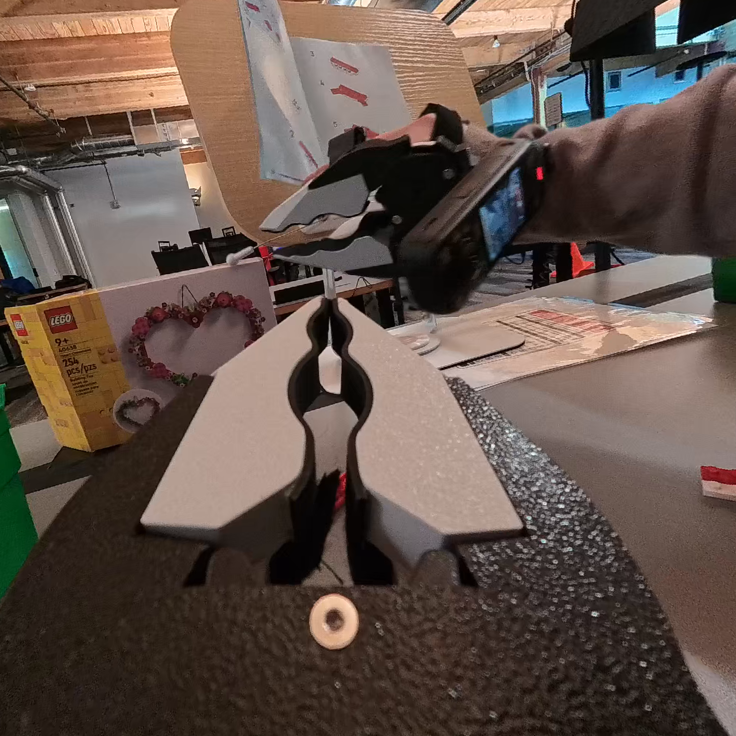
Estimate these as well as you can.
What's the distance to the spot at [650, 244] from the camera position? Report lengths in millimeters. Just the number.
258
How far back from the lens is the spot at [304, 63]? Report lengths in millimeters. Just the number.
364
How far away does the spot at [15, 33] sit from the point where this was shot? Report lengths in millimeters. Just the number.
3456
